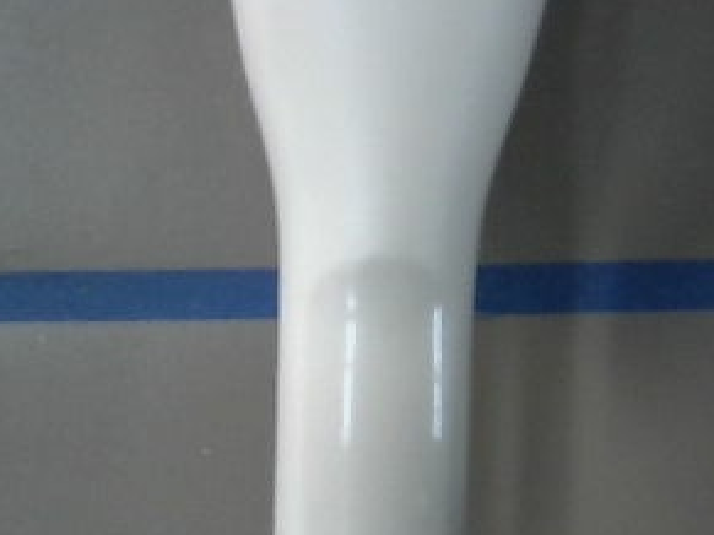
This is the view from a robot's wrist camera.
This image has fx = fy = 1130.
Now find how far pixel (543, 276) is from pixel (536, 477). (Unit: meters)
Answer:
0.043 m.
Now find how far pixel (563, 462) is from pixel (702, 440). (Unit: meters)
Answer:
0.026 m.
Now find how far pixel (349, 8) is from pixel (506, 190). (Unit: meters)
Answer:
0.082 m.
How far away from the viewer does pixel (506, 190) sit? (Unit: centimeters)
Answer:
18.9 cm.
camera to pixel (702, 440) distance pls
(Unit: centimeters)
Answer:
21.5 cm.
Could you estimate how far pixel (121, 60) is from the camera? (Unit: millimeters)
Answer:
175 mm.
